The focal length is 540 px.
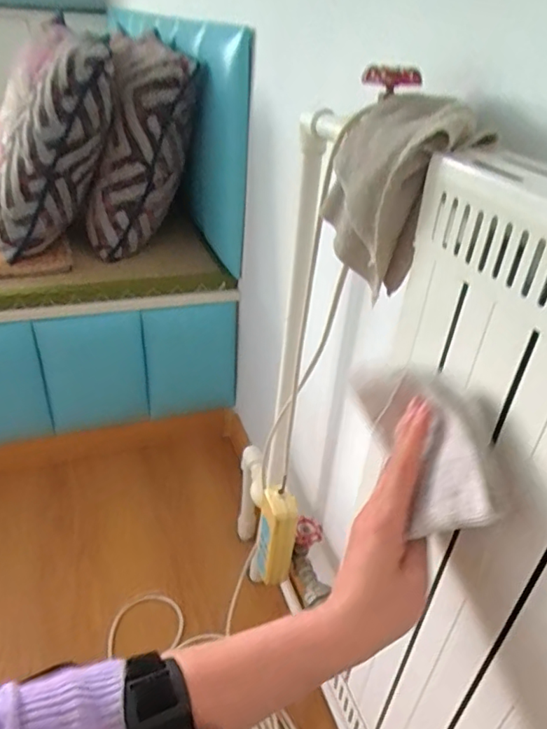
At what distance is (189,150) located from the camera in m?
1.25

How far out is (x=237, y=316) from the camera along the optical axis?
1.29 meters

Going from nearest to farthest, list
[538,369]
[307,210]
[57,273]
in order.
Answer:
[538,369] → [307,210] → [57,273]

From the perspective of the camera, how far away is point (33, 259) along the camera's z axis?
1200mm

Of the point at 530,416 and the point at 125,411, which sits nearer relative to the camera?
the point at 530,416

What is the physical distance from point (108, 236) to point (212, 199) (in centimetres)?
27.7

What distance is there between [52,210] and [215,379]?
54.9cm

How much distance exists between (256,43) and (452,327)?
778mm

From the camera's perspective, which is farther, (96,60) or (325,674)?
(96,60)

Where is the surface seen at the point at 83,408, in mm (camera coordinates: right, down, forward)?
(-466, 107, 1333)

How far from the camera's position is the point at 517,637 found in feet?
1.20

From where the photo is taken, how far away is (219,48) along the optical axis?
1033 millimetres

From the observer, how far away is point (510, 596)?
1.187ft

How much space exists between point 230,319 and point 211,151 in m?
0.38

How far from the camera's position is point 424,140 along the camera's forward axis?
37.3cm

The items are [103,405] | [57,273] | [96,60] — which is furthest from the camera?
[103,405]

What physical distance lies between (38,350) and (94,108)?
1.707ft

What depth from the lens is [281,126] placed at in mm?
1050

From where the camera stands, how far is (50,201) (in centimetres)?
113.3

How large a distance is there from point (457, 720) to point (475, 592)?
0.13 meters

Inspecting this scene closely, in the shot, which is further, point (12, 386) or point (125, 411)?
point (125, 411)

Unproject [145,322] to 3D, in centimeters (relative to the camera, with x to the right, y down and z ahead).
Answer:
(-29.2, -9.5, 123.8)

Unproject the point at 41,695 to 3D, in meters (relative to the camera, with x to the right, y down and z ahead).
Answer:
(-0.131, 0.187, 0.309)
